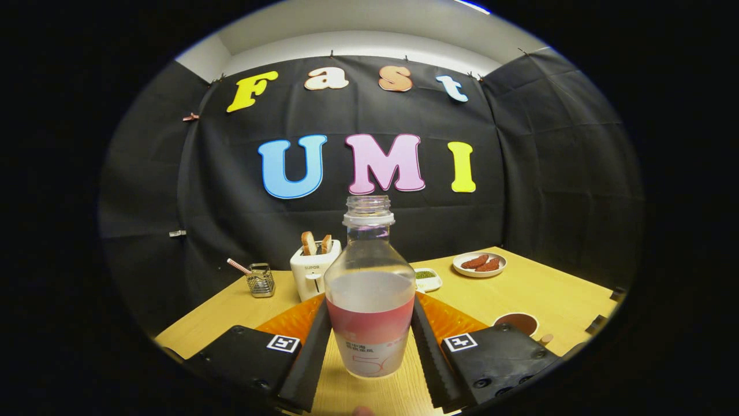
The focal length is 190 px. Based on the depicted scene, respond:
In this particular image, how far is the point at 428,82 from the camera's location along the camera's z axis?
0.786 m

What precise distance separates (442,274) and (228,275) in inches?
35.85

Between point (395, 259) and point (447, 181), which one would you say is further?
point (447, 181)

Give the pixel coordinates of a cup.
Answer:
[517,322]

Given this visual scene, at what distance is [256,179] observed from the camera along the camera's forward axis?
0.643 m

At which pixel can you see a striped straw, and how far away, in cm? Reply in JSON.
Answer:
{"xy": [238, 266], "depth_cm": 38.7}

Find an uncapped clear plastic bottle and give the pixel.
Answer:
[369,289]

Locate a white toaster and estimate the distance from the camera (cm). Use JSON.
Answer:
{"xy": [312, 271], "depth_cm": 38.1}

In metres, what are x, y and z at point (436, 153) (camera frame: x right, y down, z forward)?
(0.287, -0.332, 0.803)

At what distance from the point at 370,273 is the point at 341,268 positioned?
0.062 feet

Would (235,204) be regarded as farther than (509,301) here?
Yes

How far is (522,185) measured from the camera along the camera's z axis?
83.9cm

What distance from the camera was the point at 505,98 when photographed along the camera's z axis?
762 mm

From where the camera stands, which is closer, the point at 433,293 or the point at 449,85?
the point at 433,293

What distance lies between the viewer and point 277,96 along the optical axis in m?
0.627

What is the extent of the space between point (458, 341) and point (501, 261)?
63.6cm

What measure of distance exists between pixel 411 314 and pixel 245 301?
1.806 feet

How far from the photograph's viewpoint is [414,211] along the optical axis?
789 mm

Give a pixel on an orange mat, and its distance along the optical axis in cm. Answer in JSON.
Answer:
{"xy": [447, 318], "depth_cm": 9.5}

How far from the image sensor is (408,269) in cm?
11.3

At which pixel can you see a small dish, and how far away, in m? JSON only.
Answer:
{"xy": [427, 282], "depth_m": 0.504}

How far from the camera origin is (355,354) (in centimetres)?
10.5

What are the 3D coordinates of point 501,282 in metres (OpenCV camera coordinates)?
(0.378, 0.228, 0.440)
